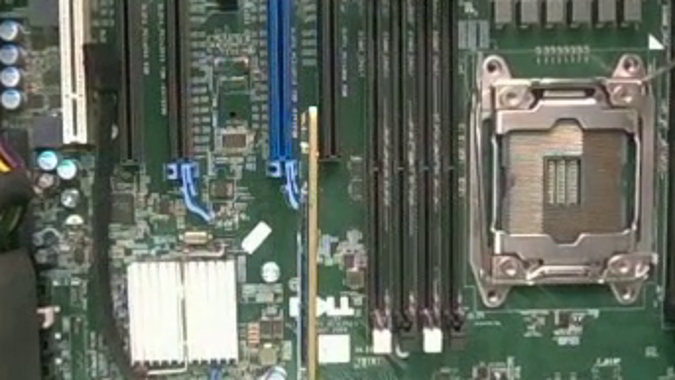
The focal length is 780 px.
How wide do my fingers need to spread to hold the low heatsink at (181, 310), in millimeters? 44 millimeters or so.
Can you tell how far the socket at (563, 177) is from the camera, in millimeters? Around 317 millimeters.
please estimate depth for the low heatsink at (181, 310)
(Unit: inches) Depth: 12.5 inches.
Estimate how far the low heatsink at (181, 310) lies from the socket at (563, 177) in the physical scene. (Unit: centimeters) They're about 16.6 centimeters apart.
